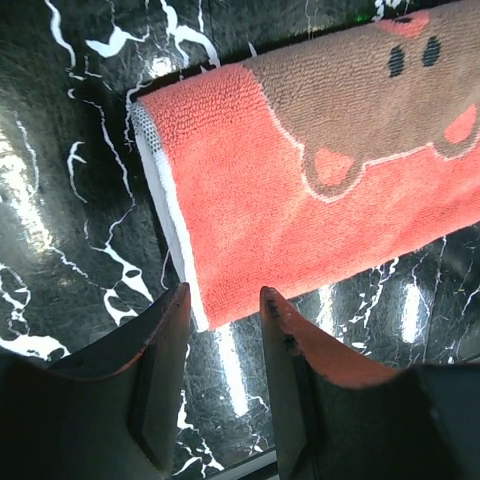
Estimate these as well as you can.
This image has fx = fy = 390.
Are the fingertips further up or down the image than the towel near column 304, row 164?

down

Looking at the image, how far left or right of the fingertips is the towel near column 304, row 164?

right 37 millimeters

